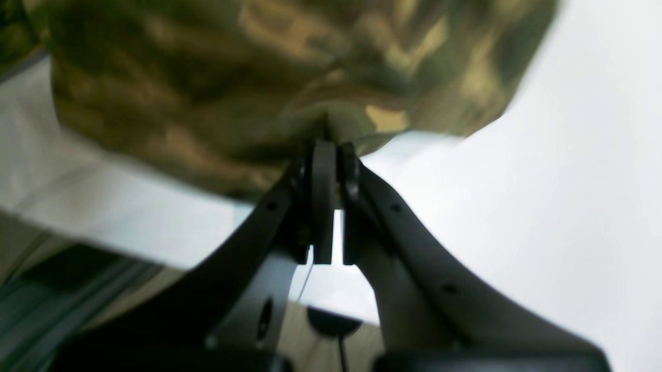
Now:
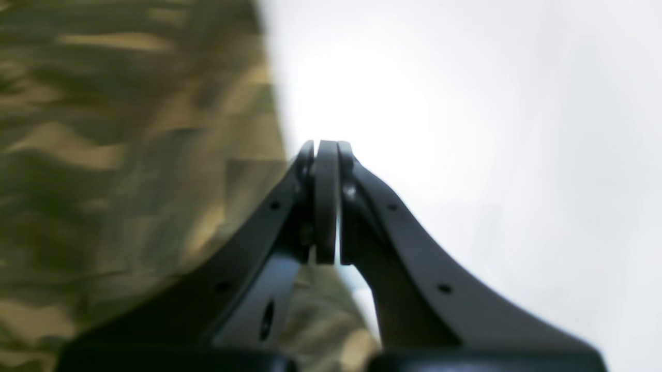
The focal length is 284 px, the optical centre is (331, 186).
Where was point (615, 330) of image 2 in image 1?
[567, 60]
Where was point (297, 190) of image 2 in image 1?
on the gripper
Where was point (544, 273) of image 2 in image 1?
out of view
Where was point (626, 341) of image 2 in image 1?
[576, 78]
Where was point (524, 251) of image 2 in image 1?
out of view
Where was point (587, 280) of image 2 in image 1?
out of view
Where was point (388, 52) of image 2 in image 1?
out of view
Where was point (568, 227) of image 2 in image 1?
out of view
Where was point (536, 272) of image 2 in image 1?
out of view
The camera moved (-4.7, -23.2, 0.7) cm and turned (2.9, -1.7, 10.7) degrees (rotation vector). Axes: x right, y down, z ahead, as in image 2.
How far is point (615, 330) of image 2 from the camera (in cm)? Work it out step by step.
In image 1: (567, 60)
Lens distortion: small
Without the rotation = (567, 60) rotated by (-2.9, 1.7, -10.7) degrees = (549, 32)
Parallax in y = 32 - 330 = -298 px
Pixels from centre = 32 - 186 = -154 px
Depth = (focal length × move down - pixels from centre × move ahead) / parallax = (284 × (-23.2) - (-154) × 0.7) / (-298) = (-6588.8 - (-107.8)) / (-298) = -6481 / (-298) = 21.7 cm
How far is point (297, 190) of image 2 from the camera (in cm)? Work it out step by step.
In image 1: it moves with the camera, so can't triangulate
Depth ≈ 9.2 cm
